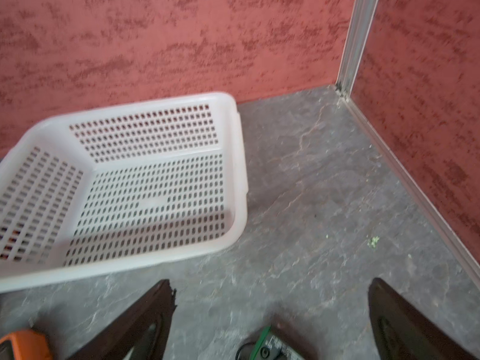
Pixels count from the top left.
Along the gripper's forward direction, how far do the fingertips have left to the basket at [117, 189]? Report lengths in centimeters.
26.7 cm.

Where does the basket sit laterally compared with the fingertips? Report lengths in centimeters.
28.5 cm to the left.

